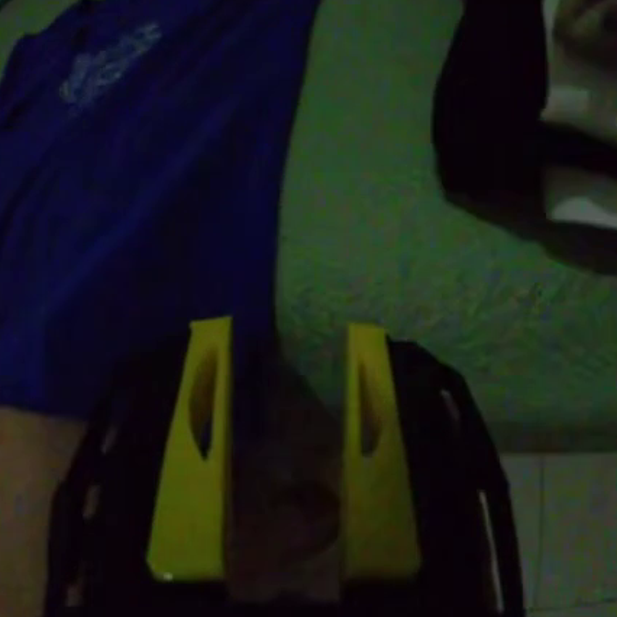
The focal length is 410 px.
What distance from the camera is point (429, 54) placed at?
0.882 ft

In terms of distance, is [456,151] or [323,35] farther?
[323,35]

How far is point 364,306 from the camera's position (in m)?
0.221

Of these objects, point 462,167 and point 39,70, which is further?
point 39,70

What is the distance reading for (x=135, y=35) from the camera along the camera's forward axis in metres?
0.387

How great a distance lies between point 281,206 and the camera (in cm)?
24.9

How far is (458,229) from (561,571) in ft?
2.454

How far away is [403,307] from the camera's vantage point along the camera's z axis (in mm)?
215

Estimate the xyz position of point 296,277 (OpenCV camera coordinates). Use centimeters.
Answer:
(-0.7, -1.8, 23.4)

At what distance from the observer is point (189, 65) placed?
31.7 centimetres

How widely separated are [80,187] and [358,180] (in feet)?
0.729

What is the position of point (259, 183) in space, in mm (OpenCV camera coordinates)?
(-31, -82, 258)

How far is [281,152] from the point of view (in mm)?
263

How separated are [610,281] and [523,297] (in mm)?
53

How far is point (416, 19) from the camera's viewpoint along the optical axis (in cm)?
29.0

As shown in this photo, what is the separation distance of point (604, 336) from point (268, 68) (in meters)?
0.295

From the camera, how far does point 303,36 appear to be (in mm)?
303

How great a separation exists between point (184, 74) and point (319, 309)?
246 millimetres

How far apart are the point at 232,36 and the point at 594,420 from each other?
403 mm

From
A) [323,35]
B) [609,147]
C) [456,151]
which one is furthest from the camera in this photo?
[323,35]

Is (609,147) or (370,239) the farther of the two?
(370,239)

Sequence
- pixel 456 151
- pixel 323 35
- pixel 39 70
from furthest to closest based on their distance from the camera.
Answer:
1. pixel 39 70
2. pixel 323 35
3. pixel 456 151

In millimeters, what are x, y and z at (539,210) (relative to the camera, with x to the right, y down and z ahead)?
(125, -54, 198)
